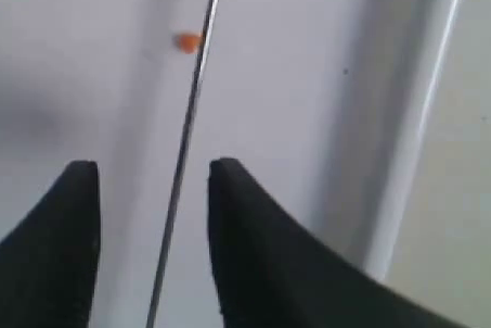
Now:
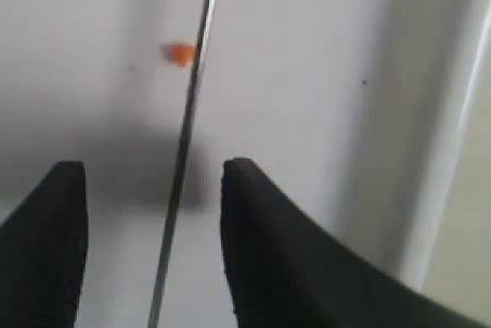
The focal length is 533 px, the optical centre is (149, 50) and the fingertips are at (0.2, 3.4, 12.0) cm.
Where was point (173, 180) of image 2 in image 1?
[175, 171]
